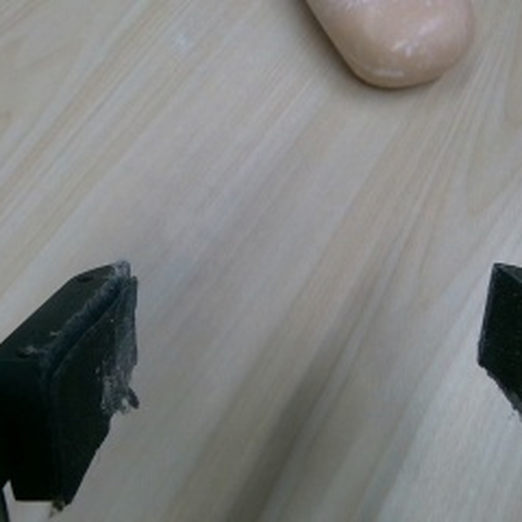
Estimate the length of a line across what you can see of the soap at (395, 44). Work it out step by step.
Real size ≈ 5.0 cm
Opposite edges: (333, 44), (468, 44)
Size in the image = 468 − 333 = 135 px
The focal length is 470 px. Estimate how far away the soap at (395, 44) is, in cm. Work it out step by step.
Distance from the camera = focal length × real size / size in the image = 470 × 5.0 / 135 = 17.4 cm
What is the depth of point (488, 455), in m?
0.14
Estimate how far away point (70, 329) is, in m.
0.07
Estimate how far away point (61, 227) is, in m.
0.16
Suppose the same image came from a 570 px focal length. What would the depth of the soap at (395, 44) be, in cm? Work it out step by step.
Distance from the camera = focal length × real size / size in the image = 570 × 5.0 / 135 = 21.1 cm
